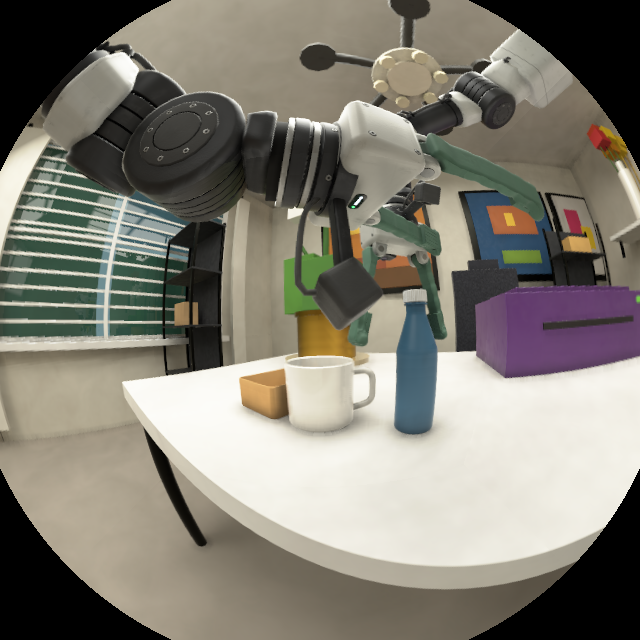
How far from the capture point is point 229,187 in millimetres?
103

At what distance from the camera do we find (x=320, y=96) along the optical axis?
117.9 centimetres

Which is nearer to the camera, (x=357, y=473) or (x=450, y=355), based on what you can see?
(x=357, y=473)

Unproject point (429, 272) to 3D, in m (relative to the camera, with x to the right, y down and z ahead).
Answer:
(0.160, -0.069, 0.277)

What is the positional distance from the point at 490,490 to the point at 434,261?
95.85 inches

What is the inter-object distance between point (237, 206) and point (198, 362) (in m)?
2.110

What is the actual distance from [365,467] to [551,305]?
1.989 feet

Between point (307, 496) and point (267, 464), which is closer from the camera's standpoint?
point (307, 496)

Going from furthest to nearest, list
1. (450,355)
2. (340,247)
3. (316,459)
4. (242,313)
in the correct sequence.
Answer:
(242,313) > (450,355) > (316,459) > (340,247)

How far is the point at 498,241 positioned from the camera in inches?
65.75

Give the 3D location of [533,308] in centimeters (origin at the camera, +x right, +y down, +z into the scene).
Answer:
(55.0, -3.0, 34.9)

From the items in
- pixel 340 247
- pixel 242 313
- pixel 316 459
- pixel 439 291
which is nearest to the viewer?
pixel 340 247

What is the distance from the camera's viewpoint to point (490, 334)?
1.759ft

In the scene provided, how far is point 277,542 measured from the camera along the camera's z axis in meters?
0.113

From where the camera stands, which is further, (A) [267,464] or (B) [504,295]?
(B) [504,295]

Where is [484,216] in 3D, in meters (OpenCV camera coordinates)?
(1.898, -1.194, 1.728)

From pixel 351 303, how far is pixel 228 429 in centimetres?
30.2

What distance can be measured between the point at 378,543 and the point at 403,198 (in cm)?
38.9

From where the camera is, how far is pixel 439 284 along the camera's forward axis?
6.947 feet

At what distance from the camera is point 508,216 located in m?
1.554

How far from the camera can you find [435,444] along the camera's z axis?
0.209m

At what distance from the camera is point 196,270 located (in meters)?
1.446

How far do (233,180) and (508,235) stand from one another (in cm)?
278.6
